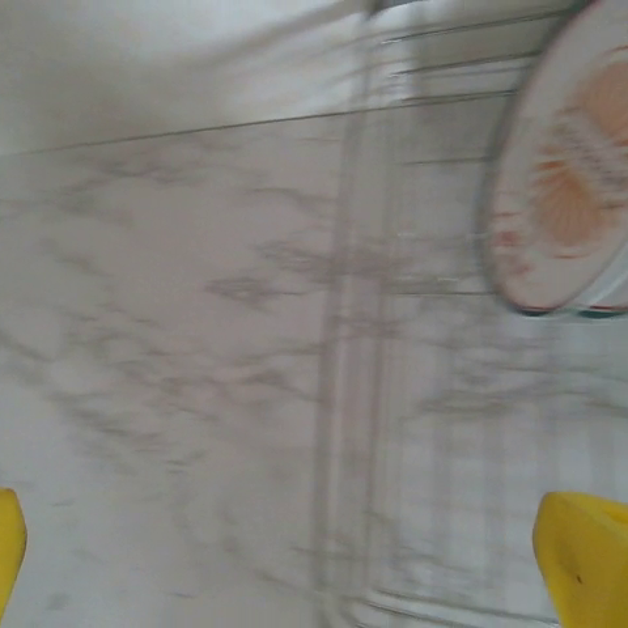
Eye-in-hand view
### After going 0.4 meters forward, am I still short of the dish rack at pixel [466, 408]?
No

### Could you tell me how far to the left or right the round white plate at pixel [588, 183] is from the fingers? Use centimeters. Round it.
About 17 centimeters right, I think.

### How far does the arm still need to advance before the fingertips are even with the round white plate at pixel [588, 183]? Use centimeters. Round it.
The round white plate at pixel [588, 183] is 22 centimeters ahead.

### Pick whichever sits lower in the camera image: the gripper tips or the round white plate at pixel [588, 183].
The gripper tips are lower in the camera image.

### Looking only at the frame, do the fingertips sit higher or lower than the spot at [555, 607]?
In the frame, the fingertips appear higher than the spot at [555, 607].

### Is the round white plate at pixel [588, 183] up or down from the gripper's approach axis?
In the tool frame, pointing straight at the round white plate at pixel [588, 183] requires the gripper to move up.

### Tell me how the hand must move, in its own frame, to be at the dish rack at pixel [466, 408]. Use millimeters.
In the tool frame, the offset from the fingertips to the dish rack at pixel [466, 408] is 127 millimeters right, 131 millimeters down and 226 millimeters forward.

